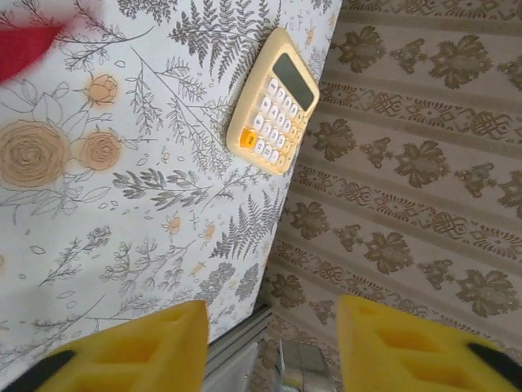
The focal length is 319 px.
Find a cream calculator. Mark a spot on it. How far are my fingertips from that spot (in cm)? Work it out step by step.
Where the fingertips would meet: at (269, 312), depth ≈ 9.4 cm
Cream calculator: at (273, 102), depth ≈ 32.4 cm
Ahead = object depth − fingertip depth = 32.4 − 9.4 = 23.0 cm
Right of the fingertips ≈ 0.8 cm
Down from the fingertips ≈ -13.0 cm
Distance = √(ahead² + right² + down²) = √(23.0² + 0.8² + (-13.0)²) = 26.4 cm
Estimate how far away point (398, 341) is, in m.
0.07
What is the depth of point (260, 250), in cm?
47.3
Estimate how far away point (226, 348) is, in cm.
49.0
